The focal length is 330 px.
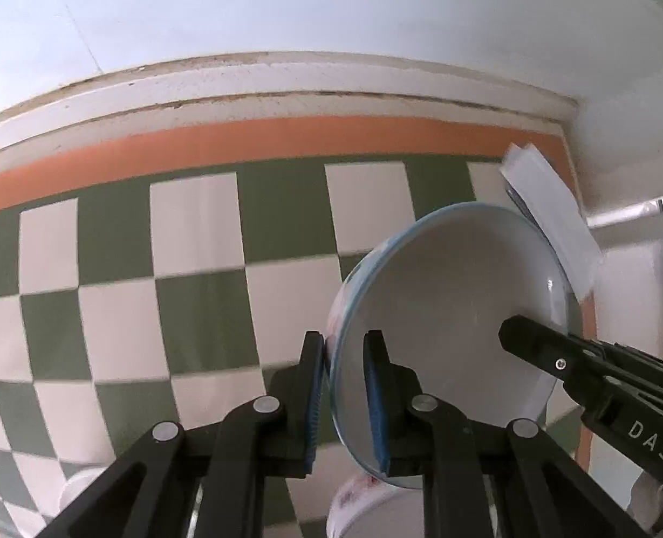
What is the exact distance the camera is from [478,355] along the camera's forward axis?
0.481 feet

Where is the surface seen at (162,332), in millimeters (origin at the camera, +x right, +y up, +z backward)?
(-140, -54, -245)

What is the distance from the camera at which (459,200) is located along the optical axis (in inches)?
12.31

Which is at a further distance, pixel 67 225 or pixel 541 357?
pixel 67 225

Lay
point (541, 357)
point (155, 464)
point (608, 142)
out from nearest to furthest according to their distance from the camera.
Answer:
point (155, 464) → point (541, 357) → point (608, 142)

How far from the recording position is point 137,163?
0.251 m

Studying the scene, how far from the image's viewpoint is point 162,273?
0.818 feet

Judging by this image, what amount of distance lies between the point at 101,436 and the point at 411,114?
445 millimetres

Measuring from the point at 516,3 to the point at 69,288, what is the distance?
0.457 metres

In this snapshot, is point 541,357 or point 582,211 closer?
point 541,357

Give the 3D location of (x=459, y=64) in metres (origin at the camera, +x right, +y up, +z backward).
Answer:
(0.132, 0.209, -0.274)

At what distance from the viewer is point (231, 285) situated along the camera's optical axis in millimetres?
261

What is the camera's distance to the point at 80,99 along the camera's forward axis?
214 millimetres

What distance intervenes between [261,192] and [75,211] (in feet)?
0.598

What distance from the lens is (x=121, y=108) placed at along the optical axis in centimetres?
24.5

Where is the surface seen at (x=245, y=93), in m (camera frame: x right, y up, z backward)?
(-0.084, 0.166, -0.275)

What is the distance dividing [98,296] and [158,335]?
67 millimetres

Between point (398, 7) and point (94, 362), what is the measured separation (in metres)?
0.390

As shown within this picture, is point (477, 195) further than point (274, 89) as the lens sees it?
Yes

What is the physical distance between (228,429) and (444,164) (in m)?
0.318

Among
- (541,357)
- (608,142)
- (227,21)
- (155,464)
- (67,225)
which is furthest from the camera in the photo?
(608,142)

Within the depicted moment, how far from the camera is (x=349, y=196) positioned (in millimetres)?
288

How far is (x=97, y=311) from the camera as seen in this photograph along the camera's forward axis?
0.765ft
